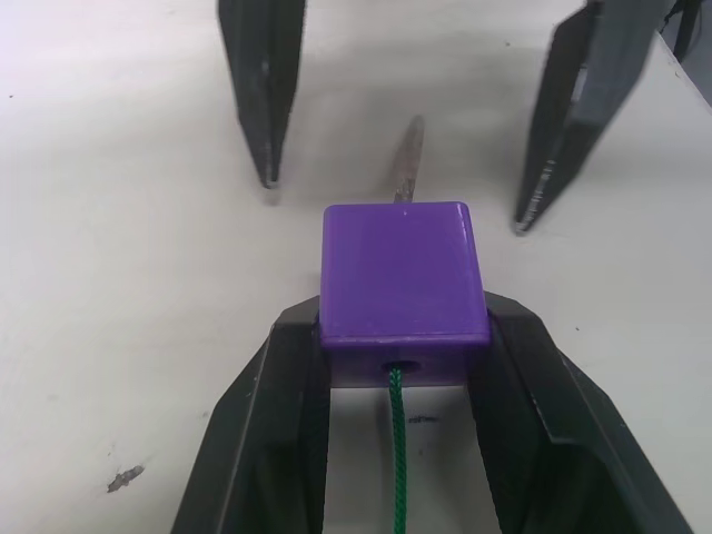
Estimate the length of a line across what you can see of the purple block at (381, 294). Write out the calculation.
Physical size ≈ 2.9 cm
Edge pixels: (320, 296), (484, 293)
Size in pixels = √((484 − 320)² + (296 − 293)²) = 164 px
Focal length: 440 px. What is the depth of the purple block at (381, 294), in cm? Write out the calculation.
Depth = focal length × physical size ÷ size in pixels = 440 × 2.9 ÷ 164 = 7.8 cm
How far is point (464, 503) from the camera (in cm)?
8.0
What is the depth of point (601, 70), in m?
0.088
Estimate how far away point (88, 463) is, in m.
0.090
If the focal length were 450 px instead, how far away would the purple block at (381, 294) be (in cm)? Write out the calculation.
Depth = focal length × physical size ÷ size in pixels = 450 × 2.9 ÷ 164 = 8.0 cm
